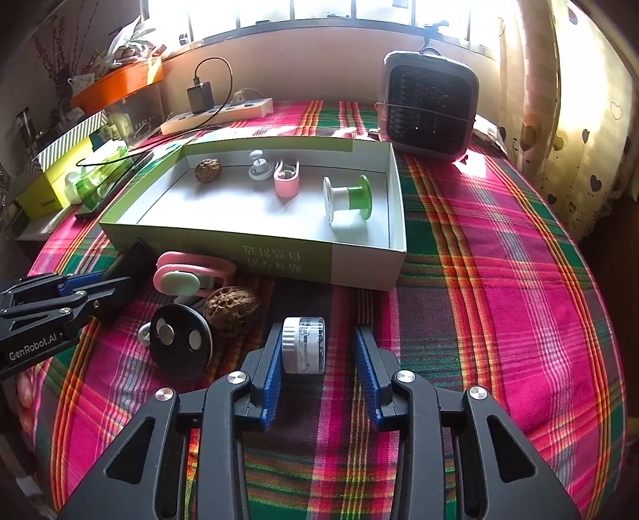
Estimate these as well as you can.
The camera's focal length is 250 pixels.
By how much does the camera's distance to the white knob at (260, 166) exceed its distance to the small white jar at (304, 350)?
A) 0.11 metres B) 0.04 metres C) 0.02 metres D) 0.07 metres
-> A
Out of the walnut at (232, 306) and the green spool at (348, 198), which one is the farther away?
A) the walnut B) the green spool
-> B
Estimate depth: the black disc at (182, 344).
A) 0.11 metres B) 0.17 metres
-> A
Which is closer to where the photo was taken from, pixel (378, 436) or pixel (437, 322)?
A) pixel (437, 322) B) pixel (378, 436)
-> B
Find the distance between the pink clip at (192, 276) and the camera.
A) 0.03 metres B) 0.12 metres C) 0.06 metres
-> B
